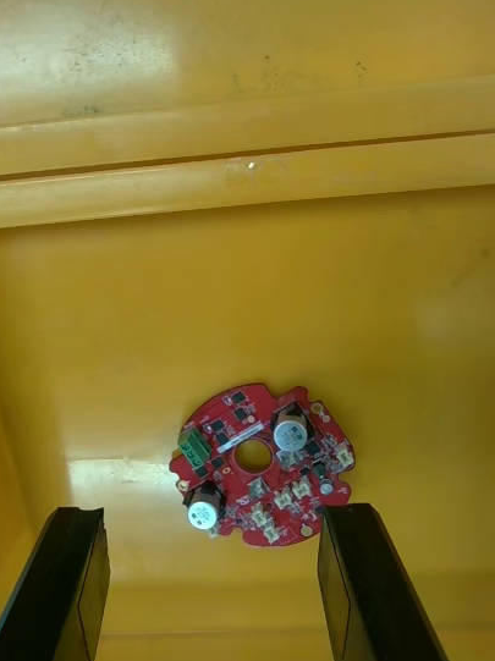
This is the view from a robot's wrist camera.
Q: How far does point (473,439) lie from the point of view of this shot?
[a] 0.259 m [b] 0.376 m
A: a
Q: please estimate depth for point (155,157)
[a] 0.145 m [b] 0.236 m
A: a
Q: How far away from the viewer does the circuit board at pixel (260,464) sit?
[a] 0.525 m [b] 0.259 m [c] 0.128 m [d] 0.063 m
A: b
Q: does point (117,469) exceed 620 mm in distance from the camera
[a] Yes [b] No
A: b
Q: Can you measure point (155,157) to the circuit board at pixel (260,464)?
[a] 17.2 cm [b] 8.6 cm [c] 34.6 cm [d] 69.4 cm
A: a
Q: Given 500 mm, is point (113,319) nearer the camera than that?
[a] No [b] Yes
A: b
